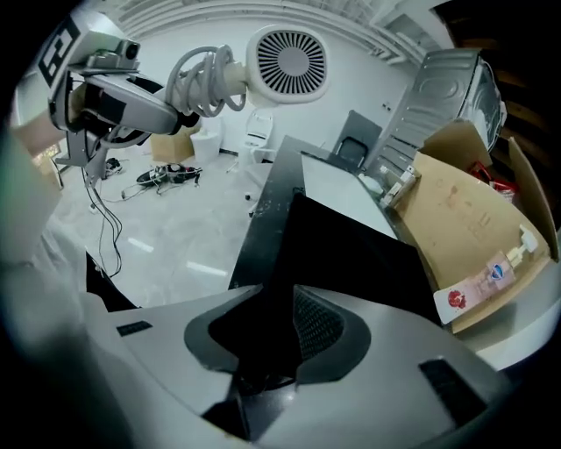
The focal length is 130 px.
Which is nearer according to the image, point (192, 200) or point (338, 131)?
point (192, 200)

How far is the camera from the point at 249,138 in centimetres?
180.6

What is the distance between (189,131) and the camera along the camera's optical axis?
1621mm

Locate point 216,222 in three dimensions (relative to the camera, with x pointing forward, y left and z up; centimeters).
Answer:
(119.7, 61.8, -1.0)

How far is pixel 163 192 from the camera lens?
48.41 inches

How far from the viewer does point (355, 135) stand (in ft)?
5.494

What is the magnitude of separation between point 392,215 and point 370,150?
210.4 centimetres

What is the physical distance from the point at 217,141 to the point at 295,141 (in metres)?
1.888

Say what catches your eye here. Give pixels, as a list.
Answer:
- bottle (490, 277)

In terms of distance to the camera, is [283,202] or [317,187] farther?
[317,187]

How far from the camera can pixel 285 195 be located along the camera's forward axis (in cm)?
24.4

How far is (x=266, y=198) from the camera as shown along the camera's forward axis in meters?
0.222

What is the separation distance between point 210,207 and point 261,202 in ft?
4.282

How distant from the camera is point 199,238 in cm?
103.6

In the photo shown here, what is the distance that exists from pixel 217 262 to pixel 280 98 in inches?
42.72

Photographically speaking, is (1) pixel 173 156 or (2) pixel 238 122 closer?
(1) pixel 173 156

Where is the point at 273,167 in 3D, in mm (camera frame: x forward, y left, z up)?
(320, 19, 137)

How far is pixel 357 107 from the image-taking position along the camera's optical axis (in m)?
1.447
